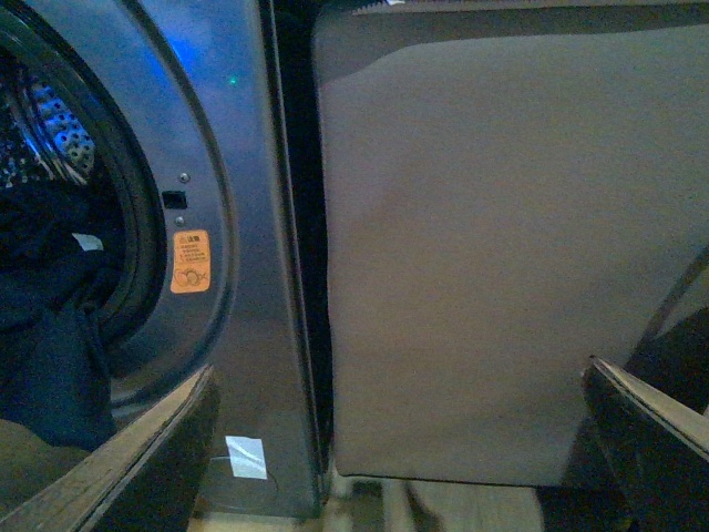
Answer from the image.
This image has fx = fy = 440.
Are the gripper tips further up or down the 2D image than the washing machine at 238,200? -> down
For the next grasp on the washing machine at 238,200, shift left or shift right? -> left
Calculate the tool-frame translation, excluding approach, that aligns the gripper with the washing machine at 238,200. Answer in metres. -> left 0.098 m / down 0.052 m
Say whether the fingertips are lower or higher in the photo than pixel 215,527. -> higher
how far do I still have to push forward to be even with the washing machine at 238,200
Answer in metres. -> 0.245 m
